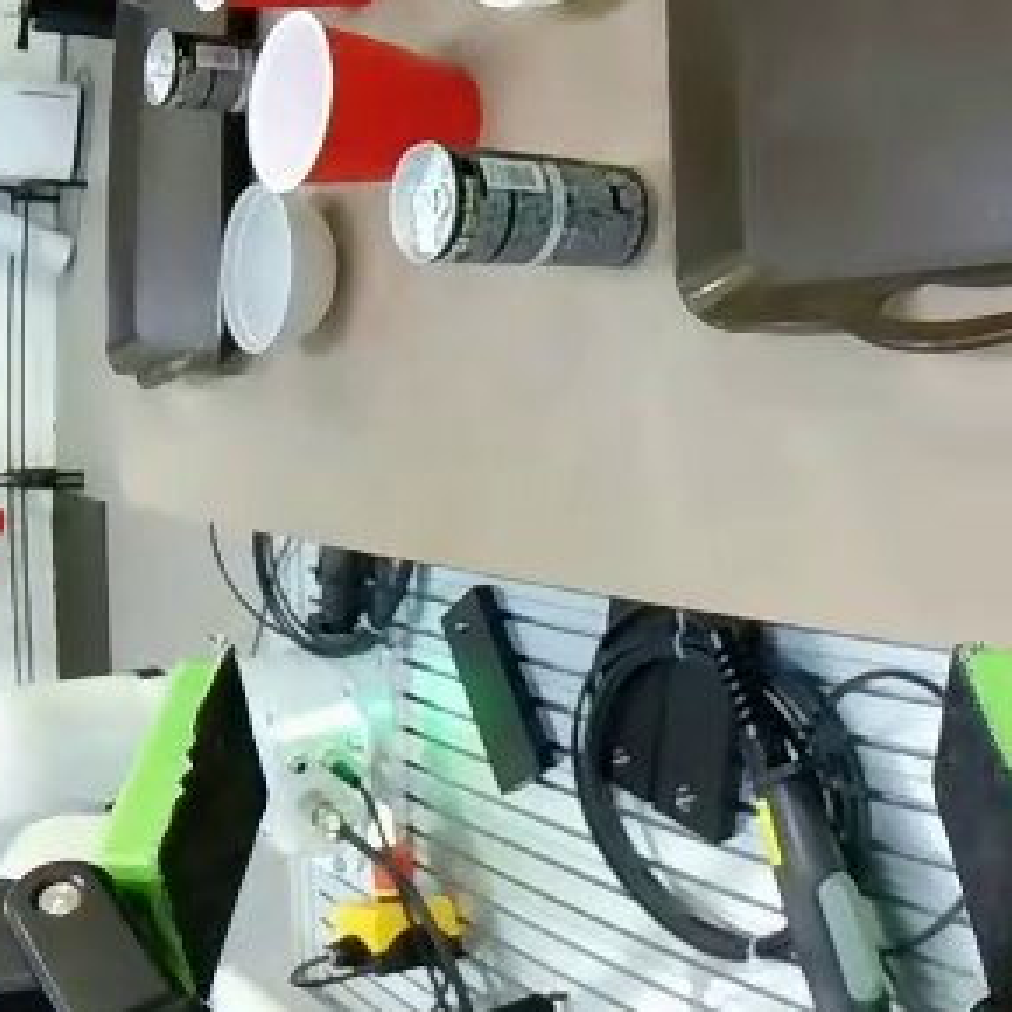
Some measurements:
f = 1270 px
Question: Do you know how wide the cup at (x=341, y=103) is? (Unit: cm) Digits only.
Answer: 7.7

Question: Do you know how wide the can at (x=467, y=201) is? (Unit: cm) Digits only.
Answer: 4.8

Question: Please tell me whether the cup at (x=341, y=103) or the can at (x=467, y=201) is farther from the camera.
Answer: cup

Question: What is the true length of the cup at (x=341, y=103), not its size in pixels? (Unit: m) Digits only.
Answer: 0.131

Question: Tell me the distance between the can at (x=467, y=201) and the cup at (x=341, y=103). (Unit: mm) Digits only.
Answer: 149

